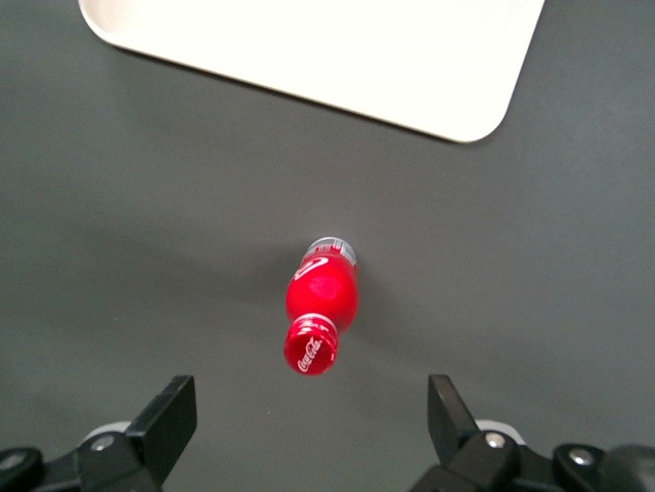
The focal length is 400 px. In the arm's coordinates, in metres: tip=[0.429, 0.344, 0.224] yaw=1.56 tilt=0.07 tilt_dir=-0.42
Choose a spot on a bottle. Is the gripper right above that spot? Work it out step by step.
Bottle: at (321, 292)
Spot straight below the gripper: (323, 293)
Error right in the picture ≈ -0.001 m
Error up in the picture ≈ 0.000 m
Picture right, in the arm's axes = (cos(yaw), sin(yaw)) = (cos(1.56), sin(1.56)) = (0.011, 1.000)
Picture up, in the arm's axes = (-sin(yaw), cos(yaw)) = (-1.000, 0.011)
Move = error right · picture right + error up · picture up = -0.001 · (0.011, 1.000) + 0.000 · (-1.000, 0.011) = (0.000, -0.001) m
New position = tip + move = (0.429, 0.344) + (0.000, -0.001) = (0.429, 0.343) m
Distance to move = √(0.000² + (-0.001)²) = 0.001 m
Lined up (within 0.02 m)? 0.001 < 0.02, so yes
